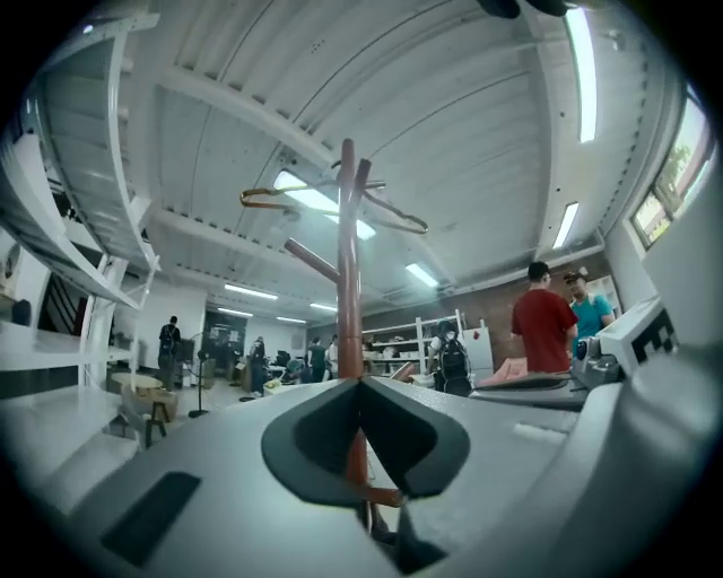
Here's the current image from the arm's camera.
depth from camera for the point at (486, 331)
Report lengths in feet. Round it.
10 feet.

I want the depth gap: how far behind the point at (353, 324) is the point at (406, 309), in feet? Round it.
14 feet.

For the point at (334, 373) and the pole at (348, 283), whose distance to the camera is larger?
The point at (334, 373).

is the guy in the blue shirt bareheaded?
No, he's wearing a cap.

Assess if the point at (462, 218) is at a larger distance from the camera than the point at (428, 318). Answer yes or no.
No.

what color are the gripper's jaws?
Dark grey / black

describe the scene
Fisheye view of a large indoor workspace with a white beamed ceiling and long strip lights. An upright stand with angled pegs is right in front of the dark gripper jaws, with shelving on the left. Several people are standing around in the background, and there's a window at the upper right.

